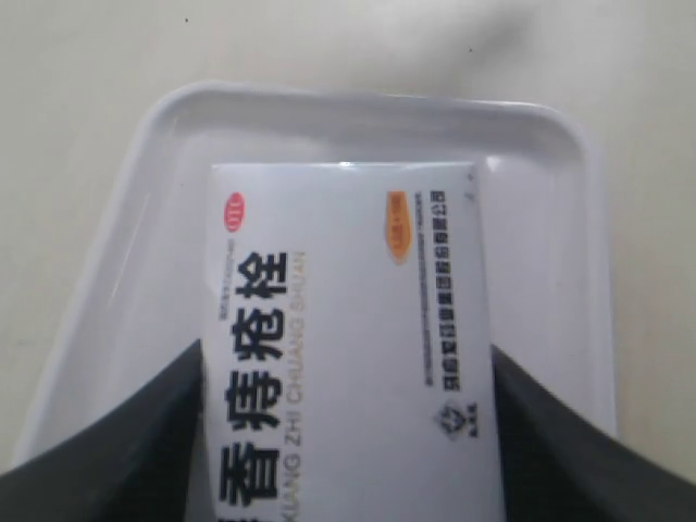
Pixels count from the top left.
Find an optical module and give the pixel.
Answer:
I'd need a view that shows the optical module, and this one doesn't.
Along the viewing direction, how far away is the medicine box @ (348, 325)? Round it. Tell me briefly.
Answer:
10 centimetres or so.
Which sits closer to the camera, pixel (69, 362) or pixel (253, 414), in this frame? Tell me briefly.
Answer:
The nearer one is pixel (253, 414).
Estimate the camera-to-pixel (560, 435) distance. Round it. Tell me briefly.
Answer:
Its depth is about 8 centimetres.
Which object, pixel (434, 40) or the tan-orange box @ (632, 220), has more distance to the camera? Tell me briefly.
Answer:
No tan-orange box in view, so I can't say.
